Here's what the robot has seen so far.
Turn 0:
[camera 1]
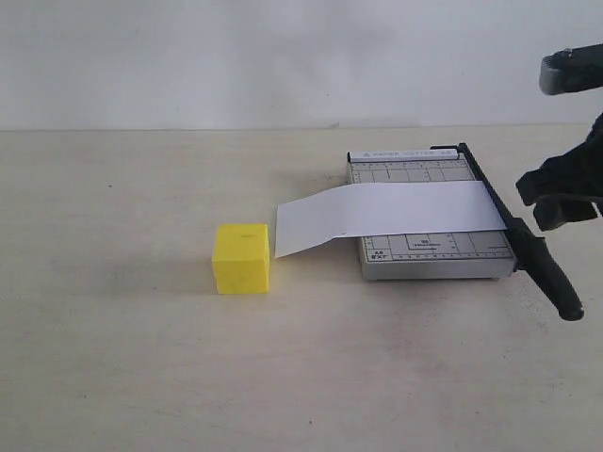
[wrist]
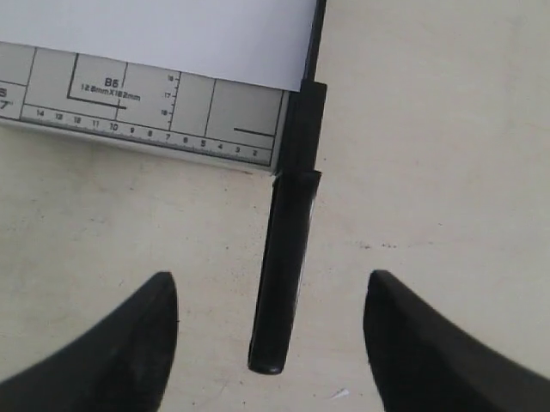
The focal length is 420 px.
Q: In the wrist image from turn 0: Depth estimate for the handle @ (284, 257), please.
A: That's 19.2 cm.
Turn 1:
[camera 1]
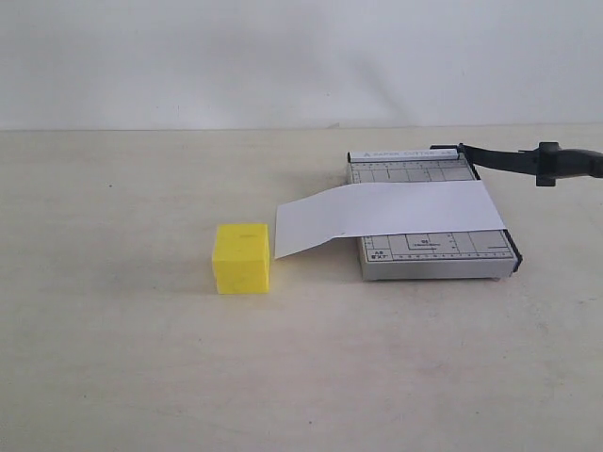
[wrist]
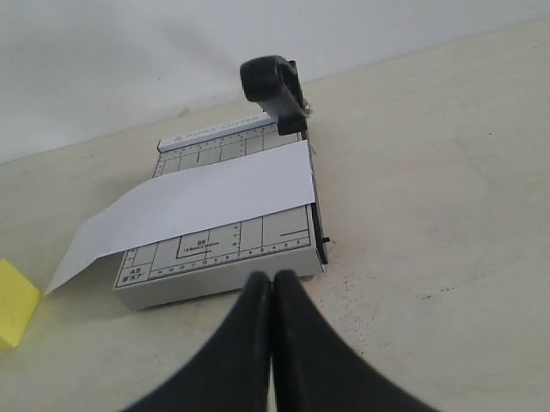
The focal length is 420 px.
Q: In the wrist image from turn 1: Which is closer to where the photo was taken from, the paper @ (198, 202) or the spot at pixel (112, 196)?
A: The paper @ (198, 202) is closer to the camera.
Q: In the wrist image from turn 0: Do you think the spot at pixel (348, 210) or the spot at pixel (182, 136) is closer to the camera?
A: Looks like the spot at pixel (182, 136).
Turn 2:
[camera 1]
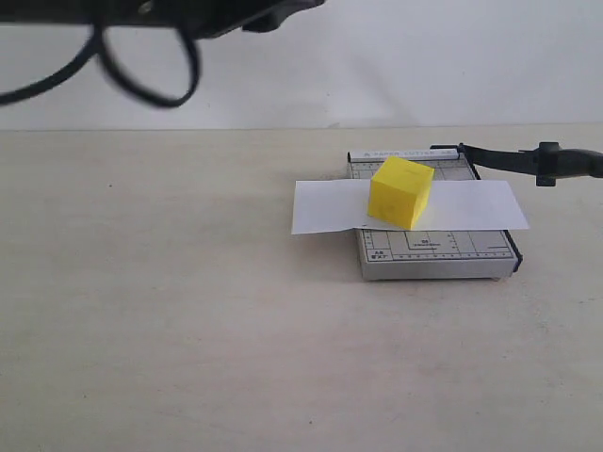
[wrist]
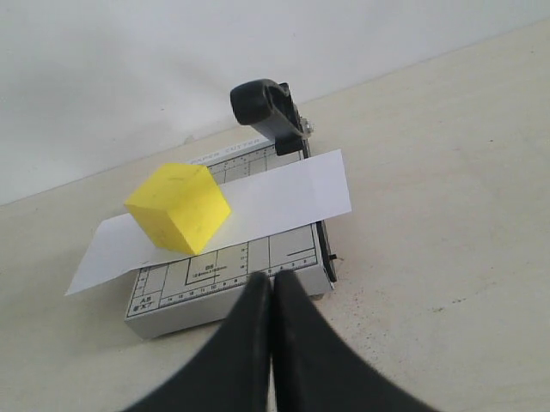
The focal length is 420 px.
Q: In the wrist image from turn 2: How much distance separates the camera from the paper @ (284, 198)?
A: It's 40.7 cm away.
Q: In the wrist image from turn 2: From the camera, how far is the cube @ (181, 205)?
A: It's 36.4 cm away.
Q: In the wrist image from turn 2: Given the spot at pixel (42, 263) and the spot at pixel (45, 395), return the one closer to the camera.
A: The closer one is the spot at pixel (45, 395).
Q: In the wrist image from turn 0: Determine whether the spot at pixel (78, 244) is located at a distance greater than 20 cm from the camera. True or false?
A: true
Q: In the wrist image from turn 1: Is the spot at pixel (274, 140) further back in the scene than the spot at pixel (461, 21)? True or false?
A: false
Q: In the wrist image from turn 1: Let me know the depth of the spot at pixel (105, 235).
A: 42.1 cm or so.
